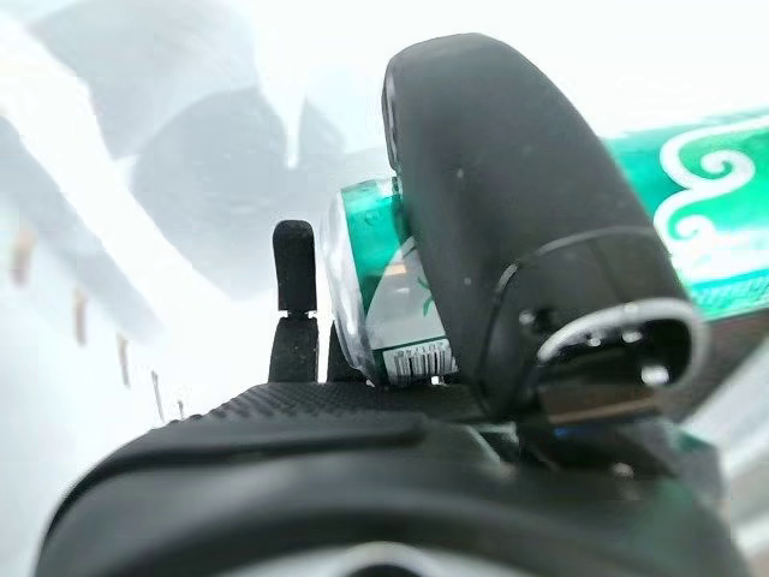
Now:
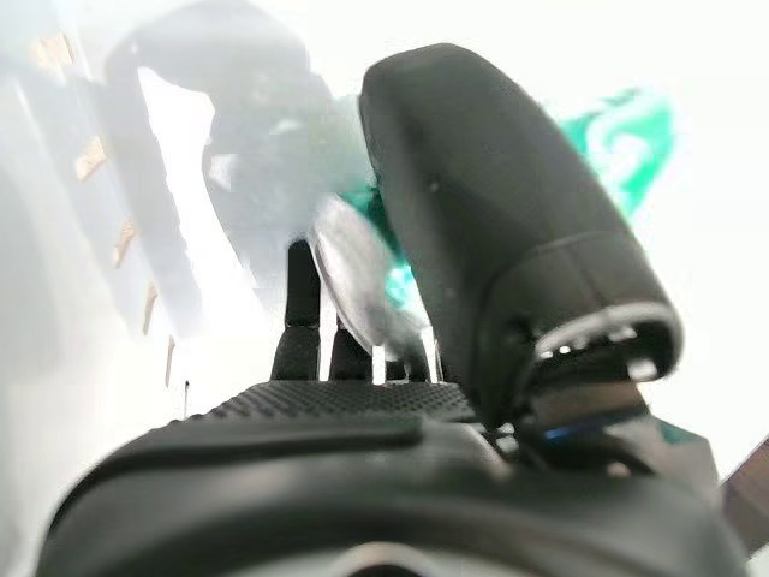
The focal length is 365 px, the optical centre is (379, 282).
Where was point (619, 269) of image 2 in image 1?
on the gripper
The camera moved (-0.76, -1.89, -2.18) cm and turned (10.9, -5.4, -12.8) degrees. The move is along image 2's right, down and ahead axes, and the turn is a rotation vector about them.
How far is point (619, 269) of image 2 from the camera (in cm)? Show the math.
Same point in image 1: it moves with the camera, so can't triangulate
Estimated depth ≈ 4.6 cm
